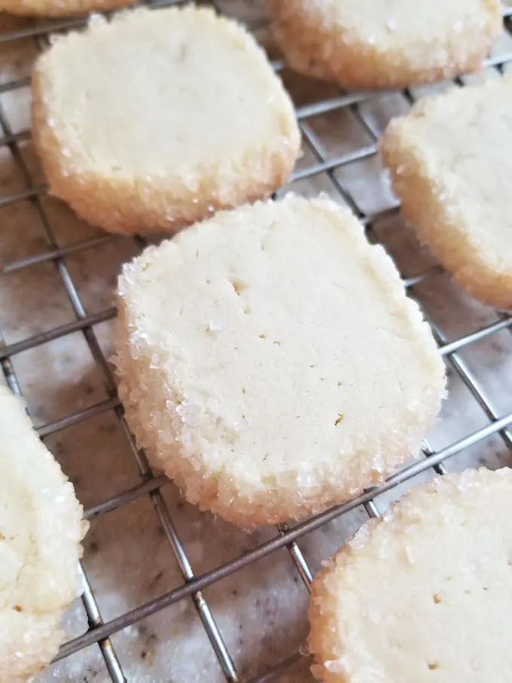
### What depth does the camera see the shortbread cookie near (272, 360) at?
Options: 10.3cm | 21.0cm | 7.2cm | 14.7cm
14.7cm

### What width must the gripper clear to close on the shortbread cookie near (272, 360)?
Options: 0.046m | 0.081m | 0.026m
0.046m

